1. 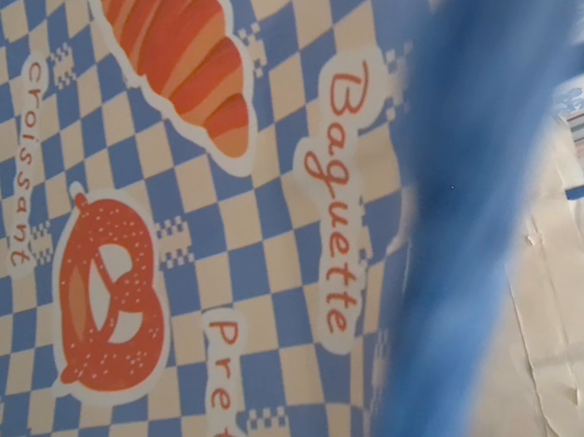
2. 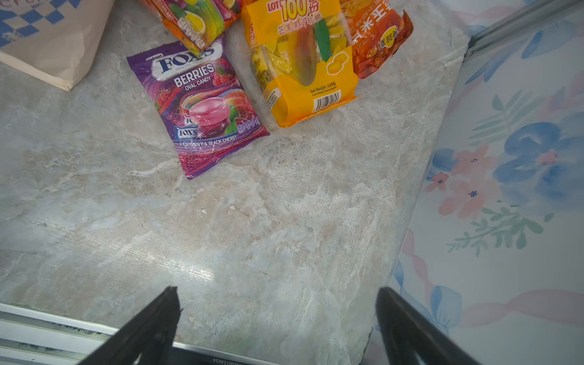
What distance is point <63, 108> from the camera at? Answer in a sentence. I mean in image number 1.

It's roughly 17.5 centimeters from the lens.

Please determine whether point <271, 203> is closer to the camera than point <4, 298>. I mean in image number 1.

Yep

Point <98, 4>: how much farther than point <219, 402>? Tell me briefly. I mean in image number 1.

Close to 2.5 centimeters.

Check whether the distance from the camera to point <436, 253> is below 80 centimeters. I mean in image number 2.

Yep

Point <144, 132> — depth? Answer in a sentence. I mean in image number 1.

Its depth is about 15.5 centimeters.

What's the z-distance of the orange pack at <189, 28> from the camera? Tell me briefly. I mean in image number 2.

Approximately 27.0 centimeters.

